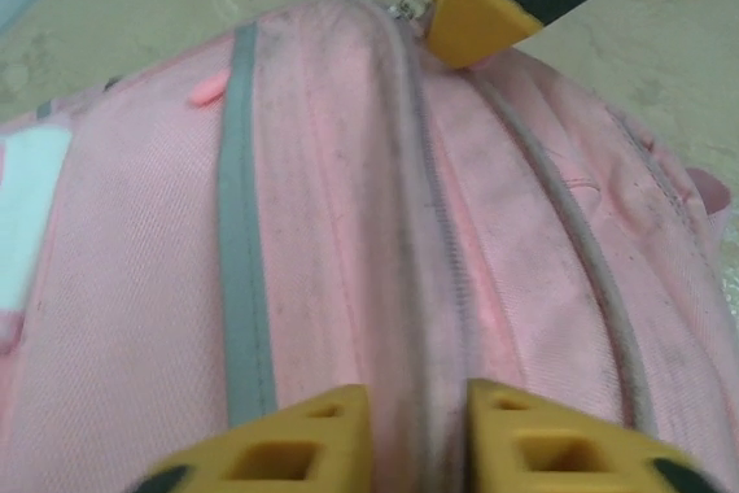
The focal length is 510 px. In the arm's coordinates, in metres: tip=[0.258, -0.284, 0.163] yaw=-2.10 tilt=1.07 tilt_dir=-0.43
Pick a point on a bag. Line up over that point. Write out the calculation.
Bag: at (292, 212)
Going straight down, the gripper lands at: (413, 403)
Gap right in the picture ≈ -0.033 m
Gap up in the picture ≈ 0.051 m
Picture right, in the arm's axes = (cos(yaw), sin(yaw)) = (cos(-2.10), sin(-2.10)) = (-0.505, -0.863)
Picture up, in the arm's axes = (-sin(yaw), cos(yaw)) = (0.863, -0.505)
Move = gap right · picture right + gap up · picture up = -0.033 · (-0.505, -0.863) + 0.051 · (0.863, -0.505) = (0.061, 0.003) m
New position = tip + move = (0.258, -0.284) + (0.061, 0.003) = (0.319, -0.281) m
Distance to move = √(0.061² + 0.003²) = 0.061 m
Lined up before the move (within 0.02 m)? 0.061 ≥ 0.02, so no
